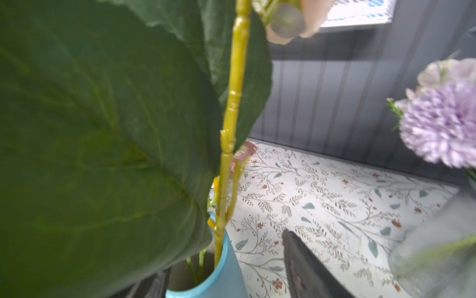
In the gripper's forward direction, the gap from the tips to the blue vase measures 14 mm.
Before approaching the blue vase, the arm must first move 3 mm left and 71 mm down.
